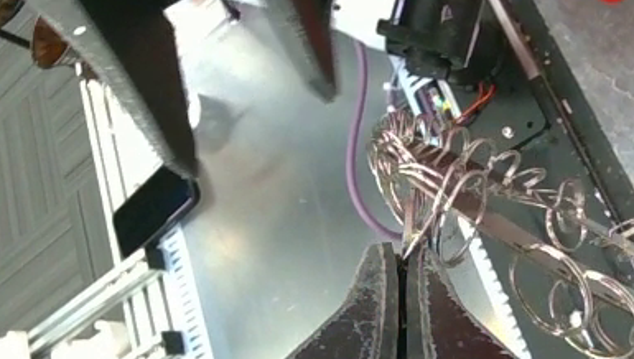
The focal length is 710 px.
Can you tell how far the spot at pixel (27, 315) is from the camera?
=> about 249.8 centimetres
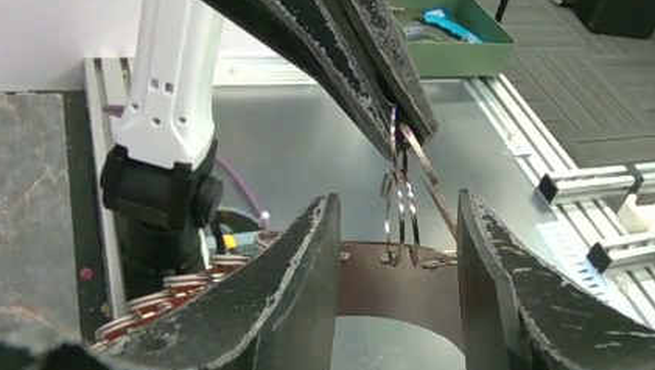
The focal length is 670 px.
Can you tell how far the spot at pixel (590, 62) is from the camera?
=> about 284.7 centimetres
